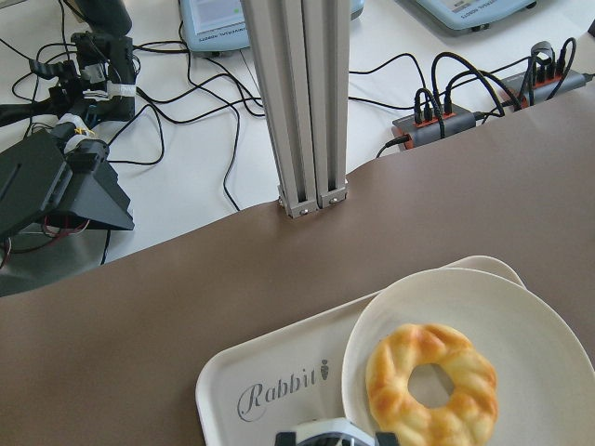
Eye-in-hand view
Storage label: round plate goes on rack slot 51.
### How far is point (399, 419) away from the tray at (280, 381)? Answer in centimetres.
10.5 centimetres

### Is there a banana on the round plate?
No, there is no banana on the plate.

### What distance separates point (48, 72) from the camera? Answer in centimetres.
62.3 centimetres

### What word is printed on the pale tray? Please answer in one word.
Rabbit

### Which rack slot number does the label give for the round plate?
The label says the round plate goes on rack slot 51.

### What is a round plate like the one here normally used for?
It is normally used for serving or holding food.

